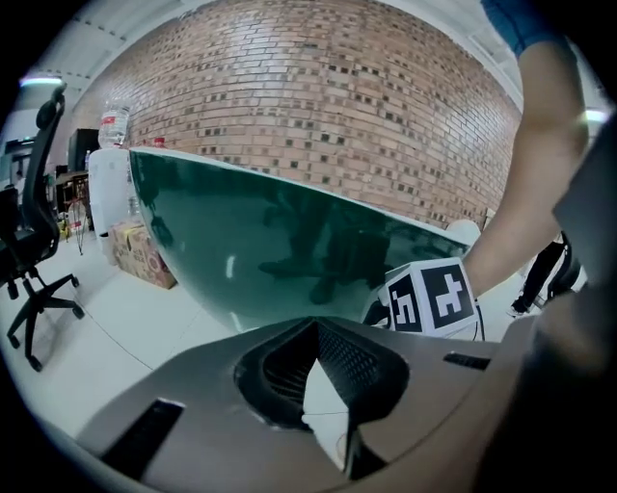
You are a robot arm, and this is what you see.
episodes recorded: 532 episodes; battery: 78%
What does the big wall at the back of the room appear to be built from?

It appears to be made of bricks.

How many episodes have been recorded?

532 episodes

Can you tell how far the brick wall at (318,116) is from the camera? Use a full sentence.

In this image, the depth of the brick wall at (318,116) is roughly 69.4 centimeters.

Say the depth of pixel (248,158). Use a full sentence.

Looking through the camera, pixel (248,158) is about 78.0 centimeters away.

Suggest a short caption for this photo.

A gripper's-eye view of a workspace with a shiny green surface.

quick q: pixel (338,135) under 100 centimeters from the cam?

yep

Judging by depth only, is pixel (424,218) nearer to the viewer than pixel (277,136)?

nope

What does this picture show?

A fisheye view from a gripper shows its dark jaws in front of a glossy green panel, with a person's arm, a white block with black markers, an office chair and a brick wall around it.

